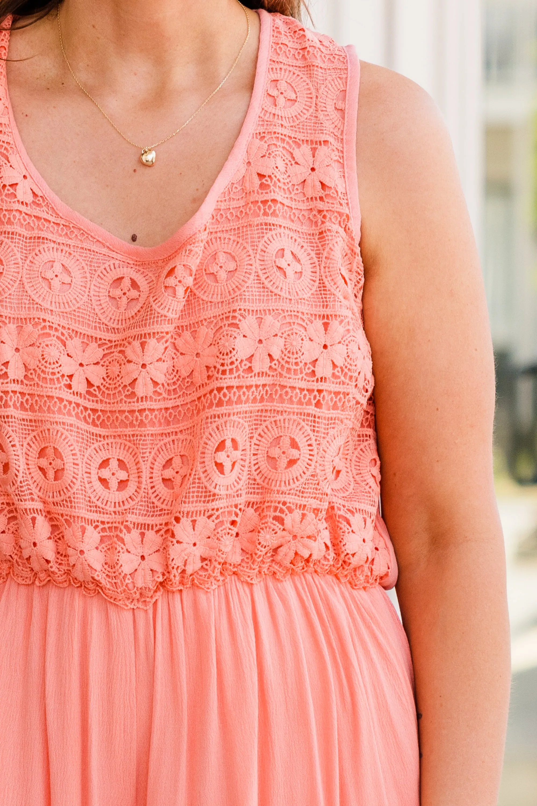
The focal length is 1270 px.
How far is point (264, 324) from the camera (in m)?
1.013
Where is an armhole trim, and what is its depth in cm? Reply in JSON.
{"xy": [351, 137], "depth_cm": 106.0}
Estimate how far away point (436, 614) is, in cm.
105.8
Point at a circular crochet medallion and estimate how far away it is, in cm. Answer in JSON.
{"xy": [52, 462], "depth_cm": 101.0}
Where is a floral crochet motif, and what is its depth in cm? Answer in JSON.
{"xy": [82, 364], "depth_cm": 102.1}
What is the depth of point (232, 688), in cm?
99.8
